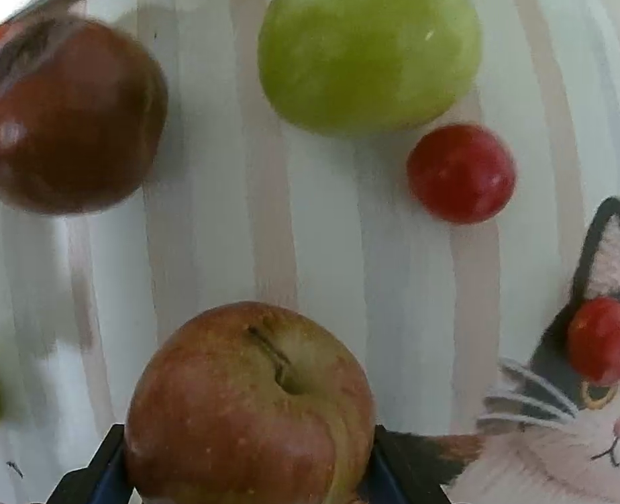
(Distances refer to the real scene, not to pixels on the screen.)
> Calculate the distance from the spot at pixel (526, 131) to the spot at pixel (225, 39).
10.7 cm.
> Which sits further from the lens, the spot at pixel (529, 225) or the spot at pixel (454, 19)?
The spot at pixel (529, 225).
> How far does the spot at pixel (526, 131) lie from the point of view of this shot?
12.1 cm.
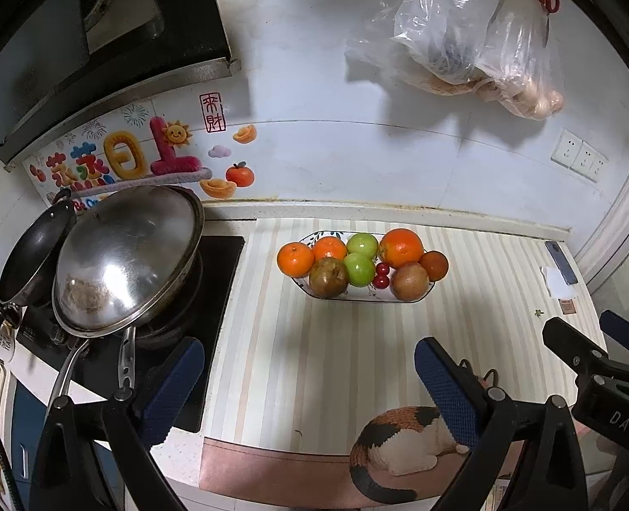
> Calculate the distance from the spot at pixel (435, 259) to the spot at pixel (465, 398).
39.2 cm.
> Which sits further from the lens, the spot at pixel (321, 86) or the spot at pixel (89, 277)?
The spot at pixel (321, 86).
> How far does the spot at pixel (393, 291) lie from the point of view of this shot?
43.0 cm.
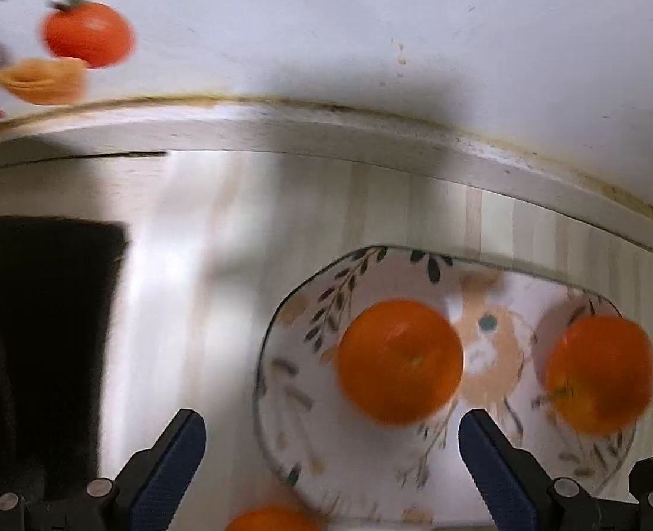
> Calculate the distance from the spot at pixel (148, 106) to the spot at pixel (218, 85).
5.3 cm.
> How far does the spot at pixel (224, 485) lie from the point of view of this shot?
19.0 cm.
